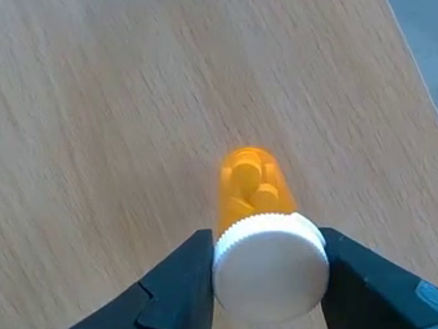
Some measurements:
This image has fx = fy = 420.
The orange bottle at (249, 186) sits 2.8cm from the gripper's fingertips.
